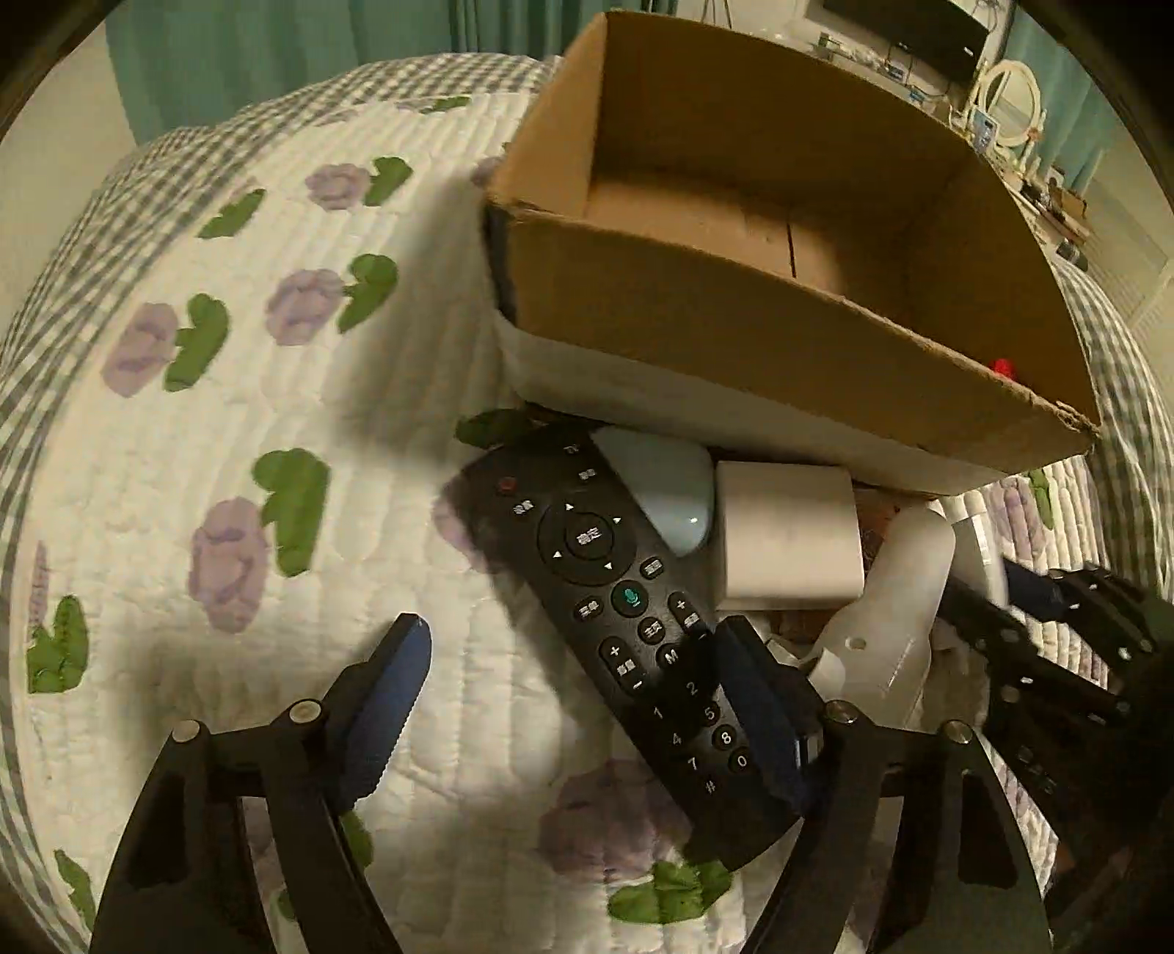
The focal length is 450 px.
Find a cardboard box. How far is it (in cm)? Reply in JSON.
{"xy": [739, 246], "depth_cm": 20.2}
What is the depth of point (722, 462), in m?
0.149
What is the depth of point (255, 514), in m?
0.128
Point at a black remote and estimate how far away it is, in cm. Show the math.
Pixel: (544, 505)
Endpoints: (590, 676), (699, 602)
Span in the image = √((699 - 590)² + (676 - 602)²) = 132 px
Actual span ≈ 3.7 cm
Distance = focal length · actual span / span in the image = 450 · 3.7 / 132 = 12.6 cm
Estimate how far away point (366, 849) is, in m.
0.098
